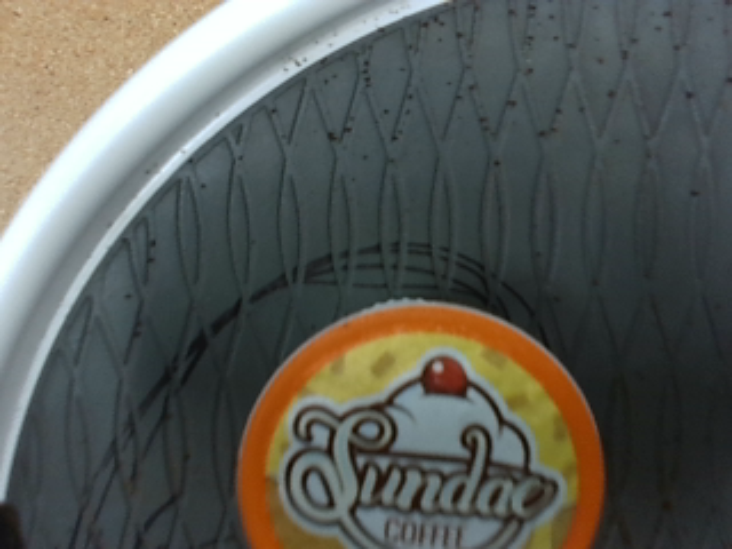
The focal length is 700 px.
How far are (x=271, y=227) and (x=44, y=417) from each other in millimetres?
62

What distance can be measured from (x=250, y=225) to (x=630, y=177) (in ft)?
0.244

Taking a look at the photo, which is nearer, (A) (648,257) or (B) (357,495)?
(B) (357,495)

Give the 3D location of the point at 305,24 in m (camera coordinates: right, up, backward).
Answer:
(-0.013, 0.046, -0.130)

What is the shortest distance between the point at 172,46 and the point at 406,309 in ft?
0.225

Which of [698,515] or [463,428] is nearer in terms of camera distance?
[463,428]

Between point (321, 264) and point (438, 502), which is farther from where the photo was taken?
point (321, 264)

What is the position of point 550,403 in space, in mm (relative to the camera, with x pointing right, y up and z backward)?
(23, -18, -95)

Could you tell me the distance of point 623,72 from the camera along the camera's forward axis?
133 millimetres

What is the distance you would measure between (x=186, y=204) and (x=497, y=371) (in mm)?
75

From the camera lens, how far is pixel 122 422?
0.476 ft

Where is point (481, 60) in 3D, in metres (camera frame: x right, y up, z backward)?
(0.020, 0.040, -0.133)

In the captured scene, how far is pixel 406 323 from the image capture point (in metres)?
0.095

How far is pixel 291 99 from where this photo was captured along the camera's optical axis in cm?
13.6

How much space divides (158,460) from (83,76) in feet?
0.735

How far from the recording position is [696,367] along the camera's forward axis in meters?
0.139

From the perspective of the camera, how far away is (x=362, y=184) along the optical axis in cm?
13.7

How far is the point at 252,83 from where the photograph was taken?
0.134 metres

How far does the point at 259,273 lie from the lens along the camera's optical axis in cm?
14.1

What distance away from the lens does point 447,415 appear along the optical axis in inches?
3.72

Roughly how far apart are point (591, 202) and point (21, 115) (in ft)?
0.899
